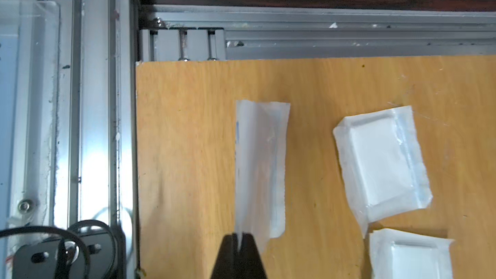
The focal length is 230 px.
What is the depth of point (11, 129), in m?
0.19
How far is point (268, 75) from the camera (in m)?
0.24
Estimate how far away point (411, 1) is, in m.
0.31
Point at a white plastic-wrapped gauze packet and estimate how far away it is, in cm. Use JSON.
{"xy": [381, 161], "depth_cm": 23.6}
